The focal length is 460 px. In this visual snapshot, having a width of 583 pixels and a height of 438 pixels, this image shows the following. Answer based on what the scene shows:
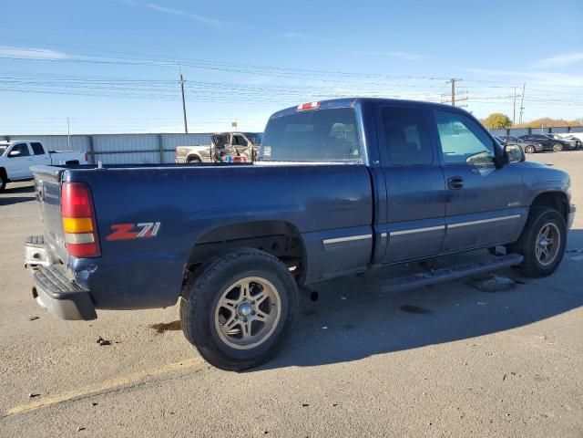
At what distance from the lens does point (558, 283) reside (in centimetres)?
518

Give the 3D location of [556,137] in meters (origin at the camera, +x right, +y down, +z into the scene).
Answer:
(23.73, -7.31, 40.94)

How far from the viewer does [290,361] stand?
3.40m

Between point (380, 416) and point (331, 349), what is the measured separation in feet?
2.99

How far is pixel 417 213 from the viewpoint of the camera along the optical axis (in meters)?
4.11

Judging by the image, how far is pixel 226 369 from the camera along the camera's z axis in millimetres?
3250

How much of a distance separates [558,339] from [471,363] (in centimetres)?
96

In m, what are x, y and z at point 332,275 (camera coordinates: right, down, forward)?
(0.34, 0.46, 3.79)

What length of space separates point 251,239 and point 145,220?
101cm

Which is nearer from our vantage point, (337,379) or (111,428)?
(111,428)

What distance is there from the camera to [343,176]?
3652mm

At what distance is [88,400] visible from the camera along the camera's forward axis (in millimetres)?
2900

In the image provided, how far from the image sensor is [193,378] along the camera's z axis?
3168mm

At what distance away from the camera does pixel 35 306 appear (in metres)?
4.51

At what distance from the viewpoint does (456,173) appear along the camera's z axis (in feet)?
14.5

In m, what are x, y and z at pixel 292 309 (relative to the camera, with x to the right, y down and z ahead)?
(0.01, 0.69, 3.46)

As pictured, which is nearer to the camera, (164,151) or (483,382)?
(483,382)

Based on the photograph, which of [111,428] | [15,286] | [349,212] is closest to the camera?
[111,428]

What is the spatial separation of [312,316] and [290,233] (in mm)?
1053

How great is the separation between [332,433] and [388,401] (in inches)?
19.5

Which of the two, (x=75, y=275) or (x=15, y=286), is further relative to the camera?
(x=15, y=286)

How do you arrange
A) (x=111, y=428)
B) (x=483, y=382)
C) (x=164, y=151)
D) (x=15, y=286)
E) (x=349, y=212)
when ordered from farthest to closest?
(x=164, y=151), (x=15, y=286), (x=349, y=212), (x=483, y=382), (x=111, y=428)

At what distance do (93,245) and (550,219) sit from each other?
491 cm
